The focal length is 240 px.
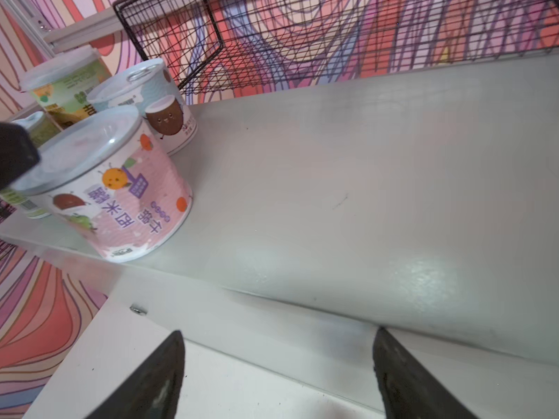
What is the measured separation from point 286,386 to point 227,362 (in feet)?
0.375

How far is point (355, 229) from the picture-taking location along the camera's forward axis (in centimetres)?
12.1

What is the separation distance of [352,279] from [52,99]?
296 mm

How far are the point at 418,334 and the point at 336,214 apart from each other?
6.2 centimetres

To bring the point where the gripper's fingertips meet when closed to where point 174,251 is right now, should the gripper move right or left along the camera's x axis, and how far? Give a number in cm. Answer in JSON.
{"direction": "left", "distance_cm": 6.3}

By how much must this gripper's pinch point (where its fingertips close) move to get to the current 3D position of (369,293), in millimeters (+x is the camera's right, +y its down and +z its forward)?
(41, -17, 5)

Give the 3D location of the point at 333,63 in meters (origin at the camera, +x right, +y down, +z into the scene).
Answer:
(0.086, -0.218, 0.374)

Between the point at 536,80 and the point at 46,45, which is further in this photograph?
the point at 46,45

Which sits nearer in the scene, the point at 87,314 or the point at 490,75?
the point at 490,75

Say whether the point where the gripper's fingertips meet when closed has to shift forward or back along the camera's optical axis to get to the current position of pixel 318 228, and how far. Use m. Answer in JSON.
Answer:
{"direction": "forward", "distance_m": 0.033}

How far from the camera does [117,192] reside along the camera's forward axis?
127 millimetres

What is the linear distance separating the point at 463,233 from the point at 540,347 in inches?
1.68

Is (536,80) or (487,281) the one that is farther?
(536,80)

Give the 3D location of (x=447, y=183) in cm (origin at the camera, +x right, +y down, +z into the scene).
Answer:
(8.7, -1.2, 12.3)

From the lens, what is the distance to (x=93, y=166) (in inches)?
4.59

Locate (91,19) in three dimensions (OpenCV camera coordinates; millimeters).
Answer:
(-349, -331, 427)

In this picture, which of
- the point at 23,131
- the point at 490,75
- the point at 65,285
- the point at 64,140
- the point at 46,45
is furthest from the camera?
the point at 65,285

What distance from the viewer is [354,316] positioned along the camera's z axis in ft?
0.317

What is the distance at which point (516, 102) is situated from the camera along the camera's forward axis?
145mm

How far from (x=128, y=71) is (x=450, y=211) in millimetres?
289

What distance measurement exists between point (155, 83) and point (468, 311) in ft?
0.825

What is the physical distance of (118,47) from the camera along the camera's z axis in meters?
0.481

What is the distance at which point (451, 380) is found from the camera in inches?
4.35

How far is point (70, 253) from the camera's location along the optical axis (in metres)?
0.180

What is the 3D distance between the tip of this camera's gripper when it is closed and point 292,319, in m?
0.033

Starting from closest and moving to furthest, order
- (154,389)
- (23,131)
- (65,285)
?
1. (154,389)
2. (23,131)
3. (65,285)

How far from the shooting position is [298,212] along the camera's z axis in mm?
139
